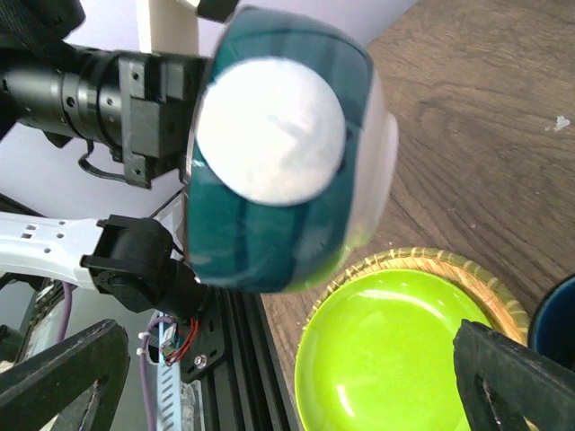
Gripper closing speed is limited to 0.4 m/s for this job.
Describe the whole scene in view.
A bright green plate sits on a woven mat on a dark wood-grain surface, with part of a dark blue round item at the right edge. A blurry teal and white object is in the upper middle, in front of black robot hardware and a white arm part. Dark gripper fingers show at the lower left and lower right.
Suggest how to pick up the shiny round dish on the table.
Grip it gently by the rim and keep it level.
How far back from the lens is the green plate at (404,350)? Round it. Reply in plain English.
Roughly 26 centimetres from the viewpoint.
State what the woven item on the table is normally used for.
Protecting the table under dishes.
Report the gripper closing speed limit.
0.4 m/s
